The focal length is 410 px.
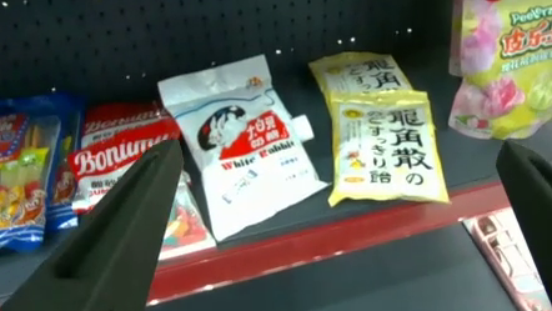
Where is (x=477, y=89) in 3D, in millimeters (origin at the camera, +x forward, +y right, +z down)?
(479, 243, -79)

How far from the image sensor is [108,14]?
531mm

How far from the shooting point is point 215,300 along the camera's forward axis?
0.78 metres

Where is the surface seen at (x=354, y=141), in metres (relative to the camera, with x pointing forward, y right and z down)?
(0.486, 0.094, -0.015)

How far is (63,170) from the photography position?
493 mm

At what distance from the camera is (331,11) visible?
594 millimetres

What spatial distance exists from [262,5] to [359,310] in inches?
21.81

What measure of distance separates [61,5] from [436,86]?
0.50 m

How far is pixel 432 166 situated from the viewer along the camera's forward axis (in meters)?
0.45

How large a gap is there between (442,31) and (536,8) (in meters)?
0.23

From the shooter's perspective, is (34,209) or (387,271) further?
(387,271)

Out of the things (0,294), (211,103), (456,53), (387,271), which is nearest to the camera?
(0,294)

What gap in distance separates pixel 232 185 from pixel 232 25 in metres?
0.25

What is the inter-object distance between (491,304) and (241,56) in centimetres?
64.3

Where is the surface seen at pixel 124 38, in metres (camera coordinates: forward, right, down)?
(0.553, -0.193, -0.150)

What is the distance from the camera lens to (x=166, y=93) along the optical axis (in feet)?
1.68

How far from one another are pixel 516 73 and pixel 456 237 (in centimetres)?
47.8

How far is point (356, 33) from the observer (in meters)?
0.63

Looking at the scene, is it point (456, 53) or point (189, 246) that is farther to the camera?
point (456, 53)

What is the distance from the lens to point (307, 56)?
25.01 inches

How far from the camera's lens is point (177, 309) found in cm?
77.6

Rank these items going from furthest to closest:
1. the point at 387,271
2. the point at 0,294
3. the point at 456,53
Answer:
the point at 387,271 → the point at 456,53 → the point at 0,294

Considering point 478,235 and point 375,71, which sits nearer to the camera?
point 375,71
